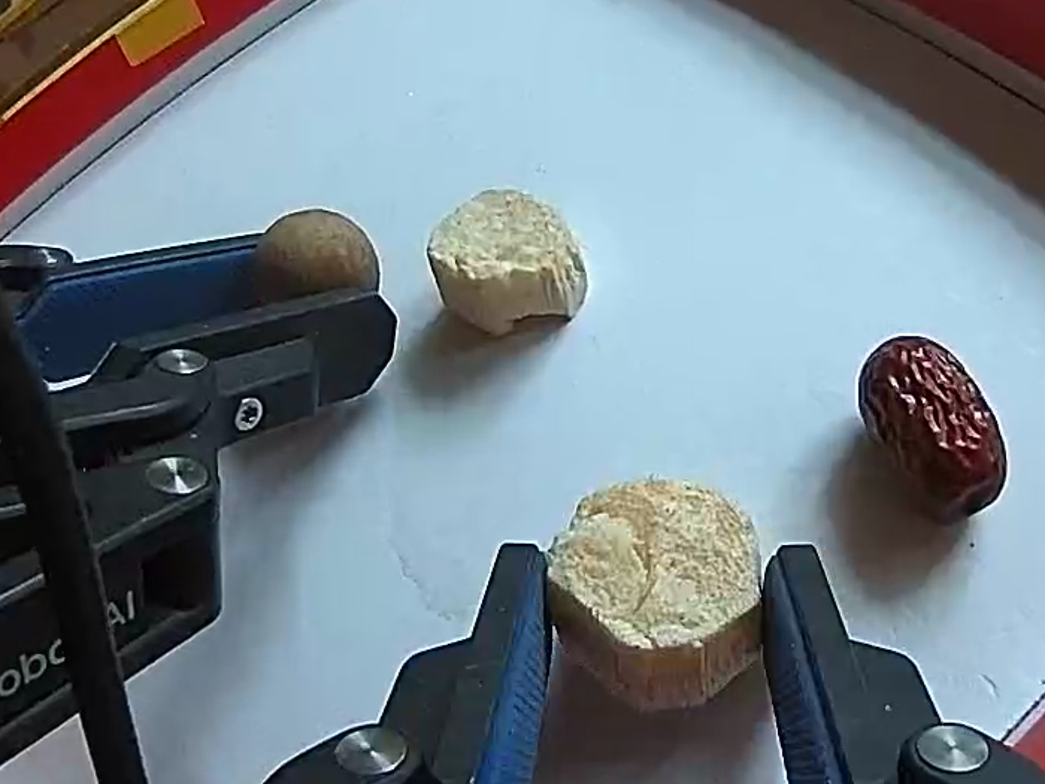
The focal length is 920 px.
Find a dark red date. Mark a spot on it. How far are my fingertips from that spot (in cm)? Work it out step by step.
Where the fingertips would meet: pixel (649, 599), depth ≈ 12.9 cm
Dark red date: pixel (927, 412), depth ≈ 12.6 cm
Ahead = object depth - fingertip depth = 12.6 - 12.9 = -0.3 cm
Right of the fingertips ≈ 3.9 cm
Down from the fingertips ≈ -2.7 cm
Straight-line distance = √(ahead² + right² + down²) = √((-0.3)² + 3.9² + (-2.7)²) = 4.8 cm
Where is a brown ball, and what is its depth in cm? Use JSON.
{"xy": [314, 250], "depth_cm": 15.2}
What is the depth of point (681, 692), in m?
0.113
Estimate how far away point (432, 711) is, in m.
0.087
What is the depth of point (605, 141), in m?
0.190
